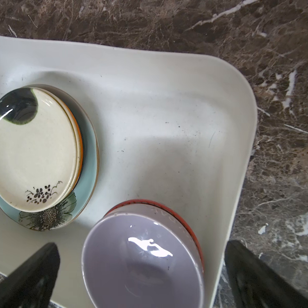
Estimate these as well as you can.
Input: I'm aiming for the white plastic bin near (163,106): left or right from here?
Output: Right.
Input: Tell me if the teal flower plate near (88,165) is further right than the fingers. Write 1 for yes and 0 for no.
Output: 0
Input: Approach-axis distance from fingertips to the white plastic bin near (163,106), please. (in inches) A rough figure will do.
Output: 6 in.
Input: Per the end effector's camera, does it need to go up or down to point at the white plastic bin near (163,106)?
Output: Up.
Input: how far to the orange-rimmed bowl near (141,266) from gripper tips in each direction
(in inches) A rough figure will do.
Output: 0 in right, 4 in down, 2 in forward.
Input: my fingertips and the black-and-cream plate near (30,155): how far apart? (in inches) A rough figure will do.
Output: 9 in.
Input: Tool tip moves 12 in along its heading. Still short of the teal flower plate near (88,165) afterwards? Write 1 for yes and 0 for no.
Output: 0
